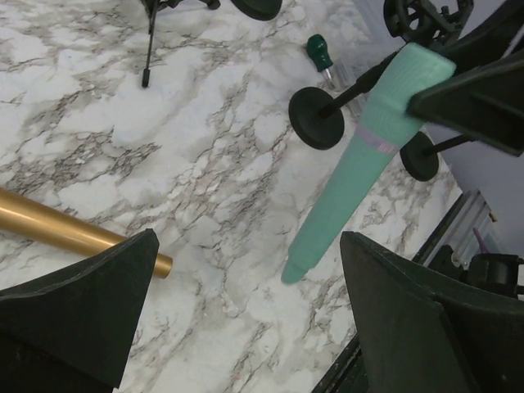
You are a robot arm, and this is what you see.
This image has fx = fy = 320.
Viewing this image upside down (turned, not mirrored), which side of the mint-green microphone at pixel 385,128 is the gold microphone at pixel 24,217 on, left or right? right
After a quarter turn clockwise of the image, which of the gold microphone at pixel 24,217 or the mint-green microphone at pixel 385,128 lies closer to the right edge? the mint-green microphone
Cropping away the lower part of the picture bit by bit, which of the gold microphone at pixel 24,217 or the mint-green microphone at pixel 385,128 is the last to remain? the mint-green microphone
Trimming a strip off just one side edge, which side, left or right, would you crop to cut out the gold microphone at pixel 24,217 but keep the mint-green microphone at pixel 385,128? left
